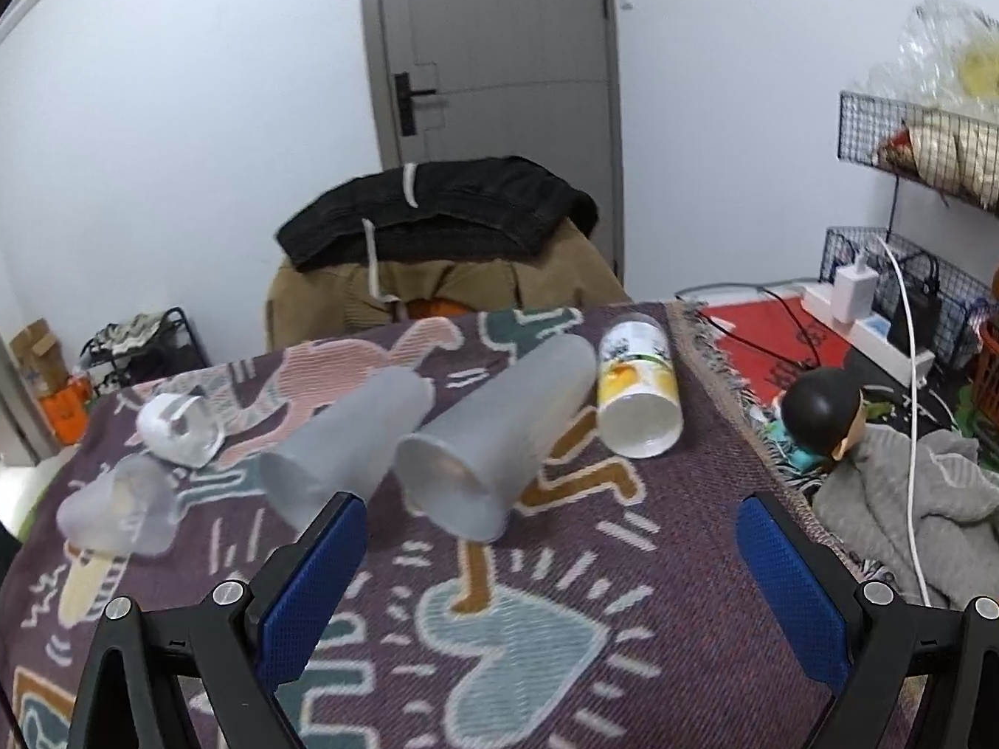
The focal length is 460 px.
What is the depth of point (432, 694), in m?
0.197
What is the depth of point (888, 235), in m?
0.539
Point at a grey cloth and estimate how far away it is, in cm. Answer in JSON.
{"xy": [924, 510], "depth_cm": 20.9}
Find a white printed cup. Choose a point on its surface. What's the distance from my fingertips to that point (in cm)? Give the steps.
Where the fingertips would meet: at (555, 492), depth ≈ 12.9 cm
White printed cup: at (637, 388), depth ≈ 31.2 cm
Ahead = object depth − fingertip depth = 31.2 − 12.9 = 18.3 cm
Right of the fingertips ≈ 5.9 cm
Down from the fingertips ≈ -2.2 cm
Total distance = √(ahead² + right² + down²) = √(18.3² + 5.9² + (-2.2)²) = 19.4 cm
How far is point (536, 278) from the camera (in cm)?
57.4
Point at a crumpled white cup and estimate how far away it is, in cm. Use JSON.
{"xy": [180, 425], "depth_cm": 32.1}
